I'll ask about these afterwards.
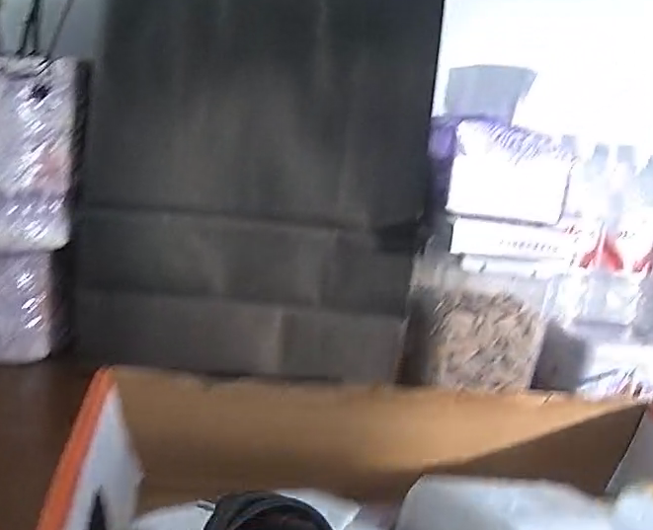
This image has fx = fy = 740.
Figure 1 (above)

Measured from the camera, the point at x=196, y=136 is 0.536 metres away.
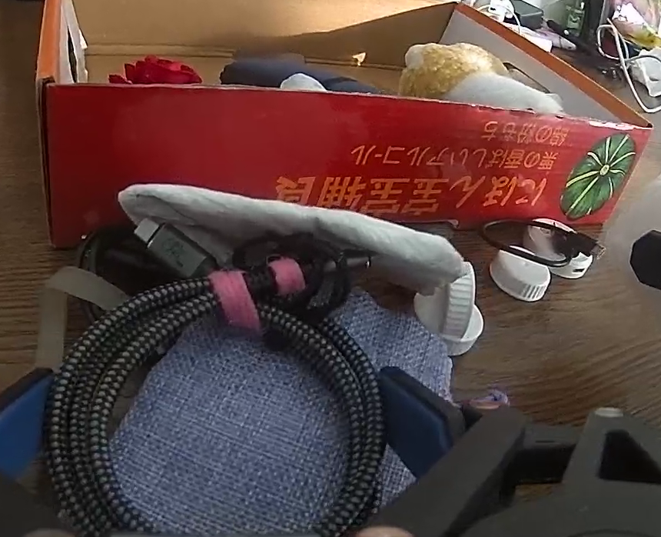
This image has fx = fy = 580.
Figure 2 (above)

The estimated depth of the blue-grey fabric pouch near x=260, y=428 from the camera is 0.139 metres.
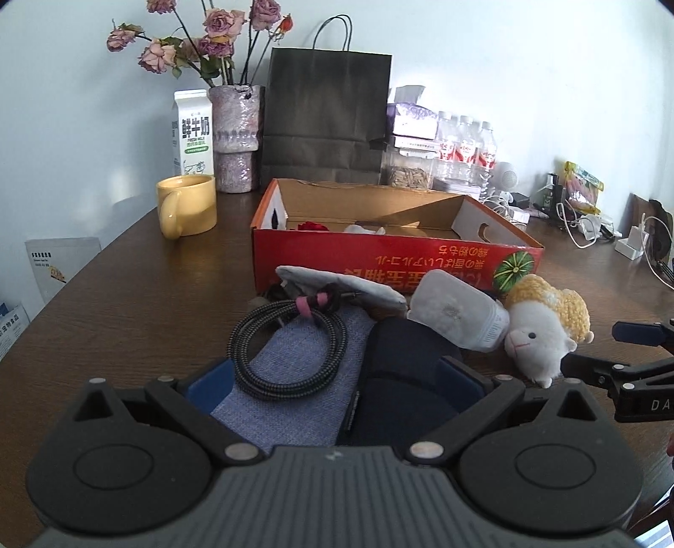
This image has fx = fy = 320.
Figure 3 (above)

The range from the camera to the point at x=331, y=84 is 0.571 metres.
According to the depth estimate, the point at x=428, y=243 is 0.298 metres from the camera.
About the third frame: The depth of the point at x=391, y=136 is 0.607 metres.
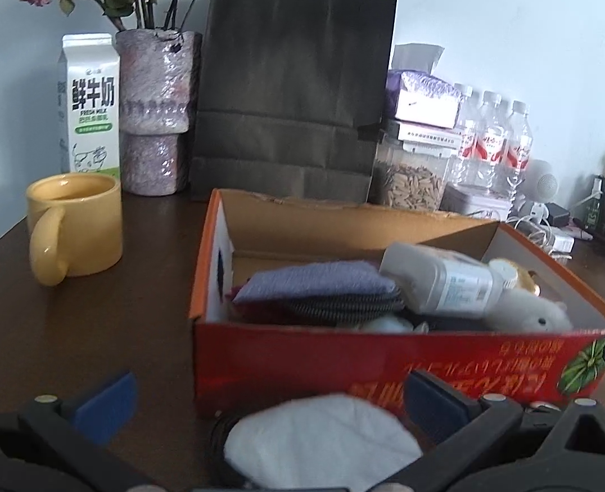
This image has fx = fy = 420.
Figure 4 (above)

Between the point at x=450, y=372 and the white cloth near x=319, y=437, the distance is 0.092 metres.
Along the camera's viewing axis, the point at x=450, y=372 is 0.234 metres out.
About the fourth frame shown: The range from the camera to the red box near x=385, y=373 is 0.227 metres.
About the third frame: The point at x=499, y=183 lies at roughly 0.741 metres from the camera.
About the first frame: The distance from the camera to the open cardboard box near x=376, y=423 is 0.397 metres.
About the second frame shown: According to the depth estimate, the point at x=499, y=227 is 0.298 metres from the camera.
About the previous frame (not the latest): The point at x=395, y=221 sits 0.526 metres from the camera.
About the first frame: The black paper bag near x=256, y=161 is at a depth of 0.544 metres.
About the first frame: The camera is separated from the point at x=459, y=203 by 0.532 metres.
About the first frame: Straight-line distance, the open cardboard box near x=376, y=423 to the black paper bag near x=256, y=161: 0.234 metres.
